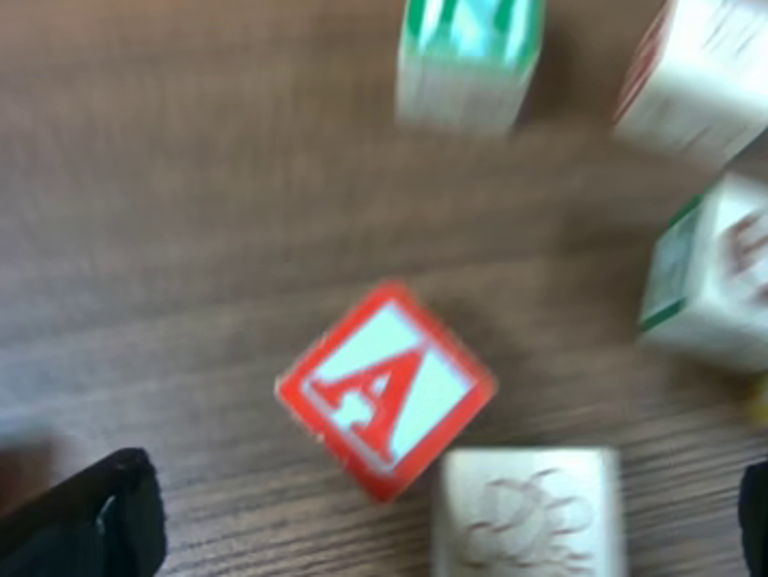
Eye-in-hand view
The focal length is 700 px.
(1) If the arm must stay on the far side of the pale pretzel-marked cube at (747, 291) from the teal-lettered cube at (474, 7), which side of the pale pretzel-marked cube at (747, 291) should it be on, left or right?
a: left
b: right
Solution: b: right
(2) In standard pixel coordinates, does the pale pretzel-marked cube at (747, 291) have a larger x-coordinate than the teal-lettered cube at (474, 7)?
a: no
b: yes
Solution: b: yes
